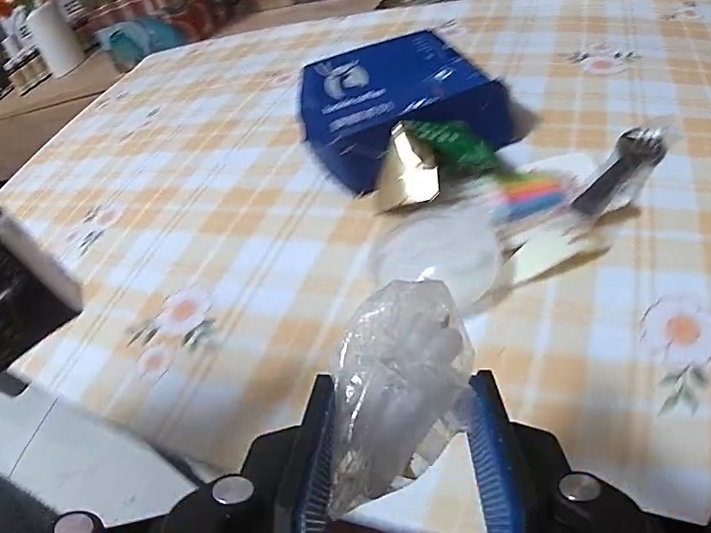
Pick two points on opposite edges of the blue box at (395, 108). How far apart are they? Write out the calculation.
Physical size: about 14.5 cm
Opposite edges: (305, 139), (490, 77)
Apparent size = sqrt((490 - 305)^2 + (139 - 77)^2) = 195 px
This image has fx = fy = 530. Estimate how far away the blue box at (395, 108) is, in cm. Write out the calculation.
Distance = focal length * physical size / apparent size = 530 * 14.5 / 195 = 39.4 cm
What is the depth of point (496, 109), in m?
0.33
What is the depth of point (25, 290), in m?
0.15
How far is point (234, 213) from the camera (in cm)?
35.2
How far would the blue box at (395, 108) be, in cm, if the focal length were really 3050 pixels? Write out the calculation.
Distance = focal length * physical size / apparent size = 3050 * 14.5 / 195 = 226.8 cm
